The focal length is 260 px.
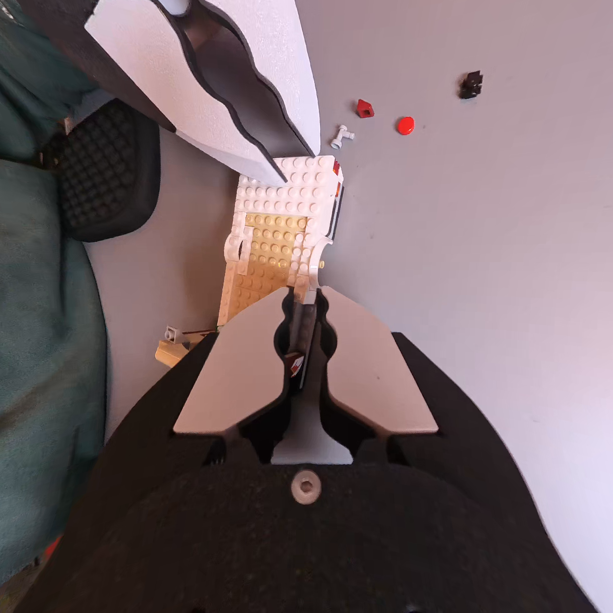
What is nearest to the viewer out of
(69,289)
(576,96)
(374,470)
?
(374,470)

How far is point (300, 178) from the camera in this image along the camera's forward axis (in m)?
0.144

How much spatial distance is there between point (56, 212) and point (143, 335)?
190 millimetres

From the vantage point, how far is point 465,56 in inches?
4.95

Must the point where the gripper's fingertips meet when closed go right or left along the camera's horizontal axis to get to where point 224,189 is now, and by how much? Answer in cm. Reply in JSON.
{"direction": "left", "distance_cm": 6.5}

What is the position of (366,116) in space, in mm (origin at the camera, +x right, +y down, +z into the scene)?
(35, -109, 147)

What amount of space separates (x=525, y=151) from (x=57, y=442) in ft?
1.394

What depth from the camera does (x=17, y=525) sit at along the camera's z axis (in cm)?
23.5

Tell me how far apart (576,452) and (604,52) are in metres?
0.163

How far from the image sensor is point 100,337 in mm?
296

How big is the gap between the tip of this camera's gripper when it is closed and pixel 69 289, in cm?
30.2

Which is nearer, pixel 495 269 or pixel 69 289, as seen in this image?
pixel 495 269

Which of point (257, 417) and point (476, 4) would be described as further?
point (476, 4)

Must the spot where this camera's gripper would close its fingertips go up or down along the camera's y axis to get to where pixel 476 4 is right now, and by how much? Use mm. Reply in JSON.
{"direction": "up", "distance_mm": 136}

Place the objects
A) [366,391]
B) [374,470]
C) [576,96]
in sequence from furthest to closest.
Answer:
[576,96] → [366,391] → [374,470]

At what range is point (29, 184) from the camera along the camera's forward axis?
28.4cm

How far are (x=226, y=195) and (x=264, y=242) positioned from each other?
0.077 metres

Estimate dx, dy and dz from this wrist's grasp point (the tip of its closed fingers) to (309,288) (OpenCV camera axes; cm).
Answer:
(0.2, -0.2, 0.3)

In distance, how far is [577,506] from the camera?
4.27 inches

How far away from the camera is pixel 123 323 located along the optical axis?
282mm

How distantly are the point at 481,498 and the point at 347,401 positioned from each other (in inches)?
1.29

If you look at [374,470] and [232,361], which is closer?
[374,470]

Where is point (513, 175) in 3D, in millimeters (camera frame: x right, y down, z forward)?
(95, -60, 117)

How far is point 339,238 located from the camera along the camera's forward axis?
0.159 metres

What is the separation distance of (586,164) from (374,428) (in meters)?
0.139

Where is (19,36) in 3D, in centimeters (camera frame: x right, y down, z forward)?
(-24.1, -22.7, 21.6)

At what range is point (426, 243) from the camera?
135 millimetres
